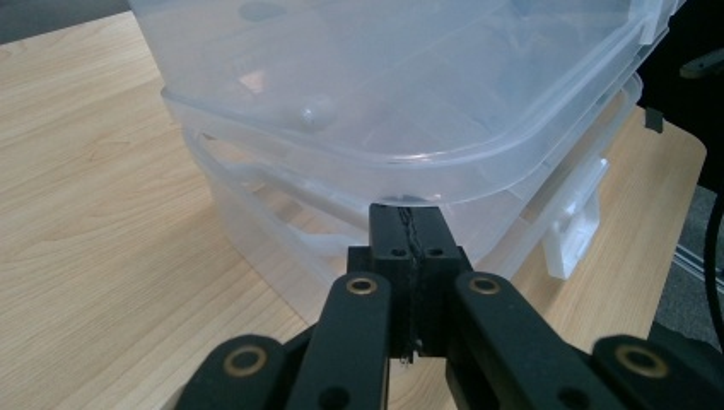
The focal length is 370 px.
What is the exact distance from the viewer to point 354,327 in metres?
0.06

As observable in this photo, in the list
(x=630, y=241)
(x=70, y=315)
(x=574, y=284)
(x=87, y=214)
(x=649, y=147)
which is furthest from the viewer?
(x=649, y=147)

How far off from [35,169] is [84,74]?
122 mm

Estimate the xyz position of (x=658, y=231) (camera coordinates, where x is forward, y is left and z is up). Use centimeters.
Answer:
(34.2, -27.6, -2.4)

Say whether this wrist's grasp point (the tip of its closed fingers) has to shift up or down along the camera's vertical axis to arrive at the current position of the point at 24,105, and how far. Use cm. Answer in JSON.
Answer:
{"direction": "up", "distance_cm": 9.5}

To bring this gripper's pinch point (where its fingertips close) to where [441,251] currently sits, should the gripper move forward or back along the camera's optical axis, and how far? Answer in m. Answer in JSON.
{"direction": "back", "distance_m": 0.030}

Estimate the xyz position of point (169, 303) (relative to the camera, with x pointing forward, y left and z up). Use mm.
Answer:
(240, 125, -64)

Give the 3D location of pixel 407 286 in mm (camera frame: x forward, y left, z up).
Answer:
(83, -10, -18)

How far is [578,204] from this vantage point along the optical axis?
0.708 ft

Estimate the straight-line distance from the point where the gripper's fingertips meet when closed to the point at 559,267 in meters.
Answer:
0.17

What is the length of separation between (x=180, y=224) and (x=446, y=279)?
24.9 cm

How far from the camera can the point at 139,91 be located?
351 millimetres

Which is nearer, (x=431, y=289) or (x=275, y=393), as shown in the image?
(x=275, y=393)

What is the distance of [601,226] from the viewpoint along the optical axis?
33.7 cm

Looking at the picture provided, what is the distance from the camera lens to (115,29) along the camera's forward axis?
1.314 feet

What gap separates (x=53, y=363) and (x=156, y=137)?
7.31 inches

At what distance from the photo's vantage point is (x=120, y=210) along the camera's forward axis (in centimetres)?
27.4

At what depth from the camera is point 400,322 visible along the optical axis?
0.272 feet

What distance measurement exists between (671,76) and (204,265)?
0.62 m

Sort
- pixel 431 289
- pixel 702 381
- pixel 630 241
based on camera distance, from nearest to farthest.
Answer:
pixel 702 381 → pixel 431 289 → pixel 630 241

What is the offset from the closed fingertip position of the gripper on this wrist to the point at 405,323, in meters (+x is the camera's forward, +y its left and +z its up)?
(-0.030, 0.000, -0.019)

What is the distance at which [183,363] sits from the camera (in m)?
0.22

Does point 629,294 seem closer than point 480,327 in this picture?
No

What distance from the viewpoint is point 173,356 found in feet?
0.73

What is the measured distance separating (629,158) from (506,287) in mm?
428

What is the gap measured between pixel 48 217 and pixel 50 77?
16.7cm
